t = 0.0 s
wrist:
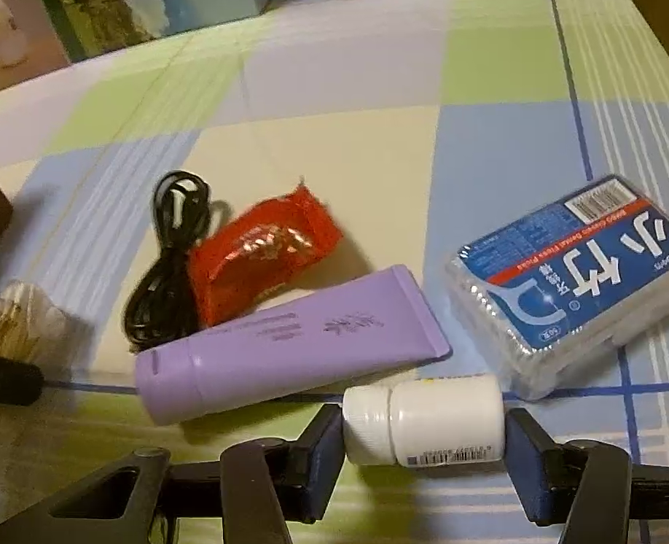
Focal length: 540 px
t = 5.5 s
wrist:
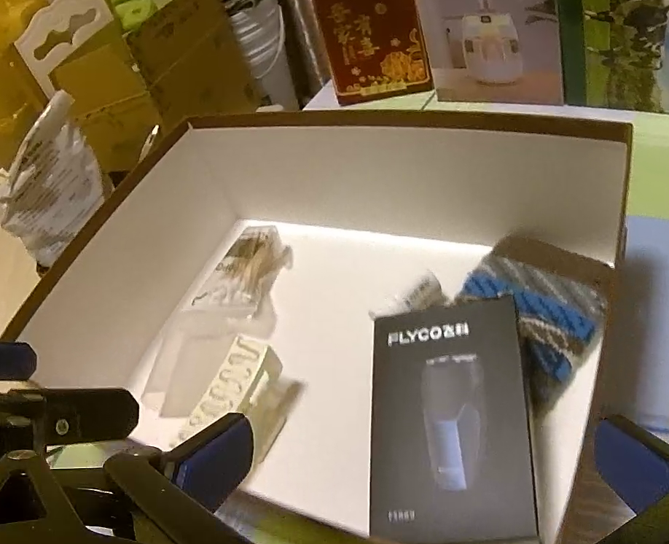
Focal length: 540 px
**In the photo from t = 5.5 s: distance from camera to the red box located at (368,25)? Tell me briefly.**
I'd estimate 0.52 meters.

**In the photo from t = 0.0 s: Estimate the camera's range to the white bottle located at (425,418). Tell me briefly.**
0.13 meters or so.

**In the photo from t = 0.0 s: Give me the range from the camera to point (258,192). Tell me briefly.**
0.28 meters.

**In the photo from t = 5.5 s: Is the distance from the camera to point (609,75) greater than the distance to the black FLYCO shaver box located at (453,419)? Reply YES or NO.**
YES.

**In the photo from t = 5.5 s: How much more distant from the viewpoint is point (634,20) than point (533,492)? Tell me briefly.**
About 0.17 meters.

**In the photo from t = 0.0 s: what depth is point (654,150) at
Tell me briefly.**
Its depth is about 0.24 meters.

